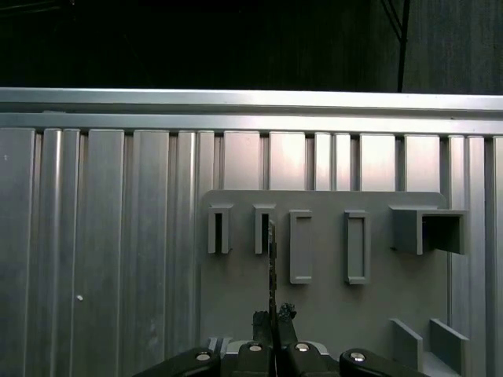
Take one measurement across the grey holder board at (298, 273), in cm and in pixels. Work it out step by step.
Physical size ≈ 20.8 cm
Opposite edges: (201, 272), (447, 275)
Size in pixels = √((447 − 201)² + (275 − 272)²) = 246 px
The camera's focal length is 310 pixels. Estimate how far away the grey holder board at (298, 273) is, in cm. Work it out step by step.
Distance = focal length × physical size / size in pixels = 310 × 20.8 / 246 = 26.2 cm
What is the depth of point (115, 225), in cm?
26.6
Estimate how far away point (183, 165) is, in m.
0.269
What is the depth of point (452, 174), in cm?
27.1
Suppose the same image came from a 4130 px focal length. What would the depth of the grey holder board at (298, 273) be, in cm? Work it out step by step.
Distance = focal length × physical size / size in pixels = 4130 × 20.8 / 246 = 349.2 cm
